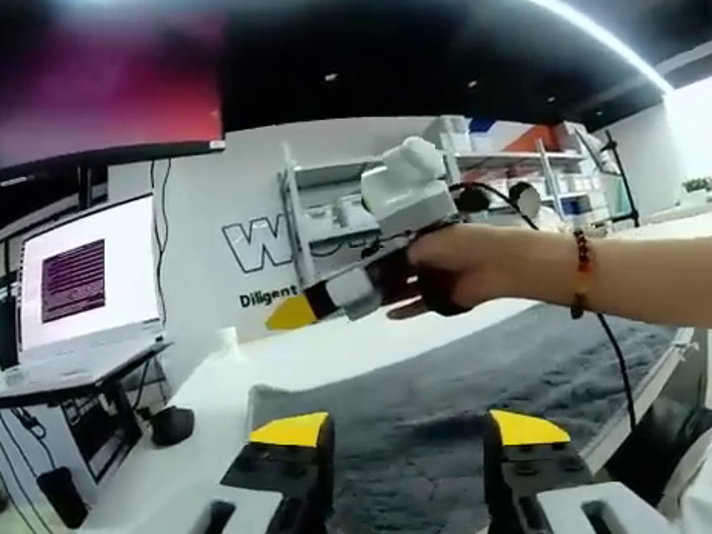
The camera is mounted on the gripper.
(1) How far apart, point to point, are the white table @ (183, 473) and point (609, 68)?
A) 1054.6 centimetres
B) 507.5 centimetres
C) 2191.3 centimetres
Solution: B)
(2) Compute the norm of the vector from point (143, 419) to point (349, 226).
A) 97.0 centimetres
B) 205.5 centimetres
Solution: B)
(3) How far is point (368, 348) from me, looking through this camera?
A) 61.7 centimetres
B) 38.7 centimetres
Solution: A)
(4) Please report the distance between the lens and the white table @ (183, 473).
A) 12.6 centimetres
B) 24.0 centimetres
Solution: B)
